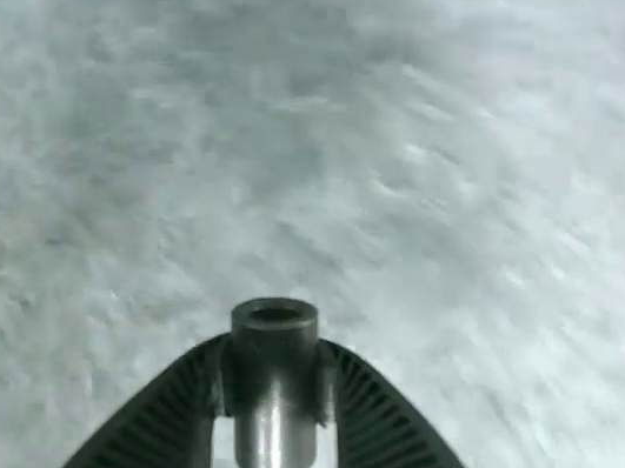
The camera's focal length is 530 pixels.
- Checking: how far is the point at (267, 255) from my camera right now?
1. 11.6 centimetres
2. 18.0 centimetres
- 2.
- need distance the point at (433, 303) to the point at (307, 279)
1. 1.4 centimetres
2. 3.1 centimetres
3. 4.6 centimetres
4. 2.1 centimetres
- 3.
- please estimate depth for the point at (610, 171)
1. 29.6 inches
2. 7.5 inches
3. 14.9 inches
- 2.
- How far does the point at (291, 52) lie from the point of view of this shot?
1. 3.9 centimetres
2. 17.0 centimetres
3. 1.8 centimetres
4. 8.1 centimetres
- 2.
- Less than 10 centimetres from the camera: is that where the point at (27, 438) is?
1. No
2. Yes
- 1.
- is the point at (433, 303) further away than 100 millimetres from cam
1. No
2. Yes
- 2.
